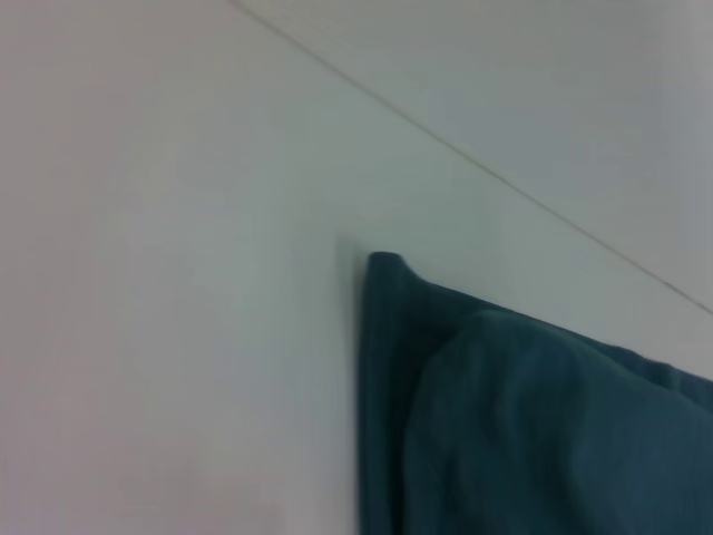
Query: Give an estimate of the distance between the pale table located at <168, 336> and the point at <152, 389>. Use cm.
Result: 1.8 cm
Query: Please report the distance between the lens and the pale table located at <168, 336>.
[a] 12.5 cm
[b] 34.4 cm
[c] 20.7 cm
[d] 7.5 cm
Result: c
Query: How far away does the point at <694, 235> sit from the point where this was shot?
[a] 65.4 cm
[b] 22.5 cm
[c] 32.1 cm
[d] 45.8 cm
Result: d
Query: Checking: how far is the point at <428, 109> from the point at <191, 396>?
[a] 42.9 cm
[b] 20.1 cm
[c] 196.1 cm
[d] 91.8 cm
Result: b
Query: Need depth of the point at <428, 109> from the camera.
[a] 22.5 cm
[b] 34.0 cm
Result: b
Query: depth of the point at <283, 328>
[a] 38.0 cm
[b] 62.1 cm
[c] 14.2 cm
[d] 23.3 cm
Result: d
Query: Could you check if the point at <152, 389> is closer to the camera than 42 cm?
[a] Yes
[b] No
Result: a
